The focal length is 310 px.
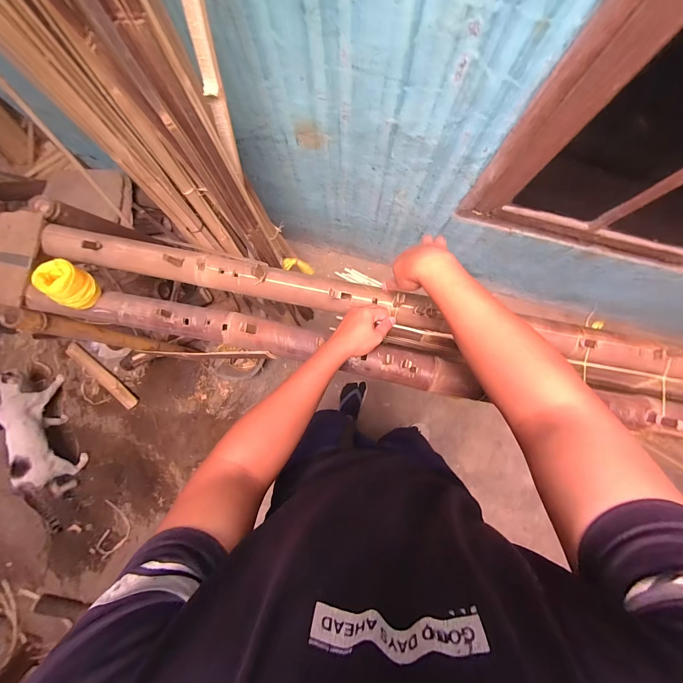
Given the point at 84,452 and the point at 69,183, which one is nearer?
the point at 69,183

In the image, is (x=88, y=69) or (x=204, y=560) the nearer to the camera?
(x=204, y=560)

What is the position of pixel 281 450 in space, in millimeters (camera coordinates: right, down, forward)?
(-83, 150, 422)

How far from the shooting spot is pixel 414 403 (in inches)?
56.90

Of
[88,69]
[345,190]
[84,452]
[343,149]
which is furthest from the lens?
[84,452]

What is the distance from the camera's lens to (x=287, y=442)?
435 millimetres

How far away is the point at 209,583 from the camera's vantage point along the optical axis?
22.7 centimetres

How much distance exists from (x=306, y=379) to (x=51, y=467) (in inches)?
56.47

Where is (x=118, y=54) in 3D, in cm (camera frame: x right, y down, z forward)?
(-28.1, -36.3, 38.7)

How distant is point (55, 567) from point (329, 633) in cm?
189.4

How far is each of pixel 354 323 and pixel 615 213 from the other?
69.6cm

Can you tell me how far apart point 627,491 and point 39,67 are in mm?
892

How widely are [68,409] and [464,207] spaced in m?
1.88

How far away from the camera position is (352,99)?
59.9cm

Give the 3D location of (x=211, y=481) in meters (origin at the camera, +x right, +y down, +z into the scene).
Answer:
(-0.148, 0.159, 0.348)

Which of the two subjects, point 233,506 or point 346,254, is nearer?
point 233,506

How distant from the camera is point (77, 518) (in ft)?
4.50

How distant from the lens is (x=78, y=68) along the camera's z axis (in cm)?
49.1

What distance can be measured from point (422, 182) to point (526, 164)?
0.777 ft

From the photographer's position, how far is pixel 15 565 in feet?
4.46

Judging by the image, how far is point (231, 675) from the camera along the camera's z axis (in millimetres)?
166

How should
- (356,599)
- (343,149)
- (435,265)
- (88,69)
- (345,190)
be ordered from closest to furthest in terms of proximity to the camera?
1. (356,599)
2. (435,265)
3. (88,69)
4. (343,149)
5. (345,190)

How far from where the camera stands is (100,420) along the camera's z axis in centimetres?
147.4
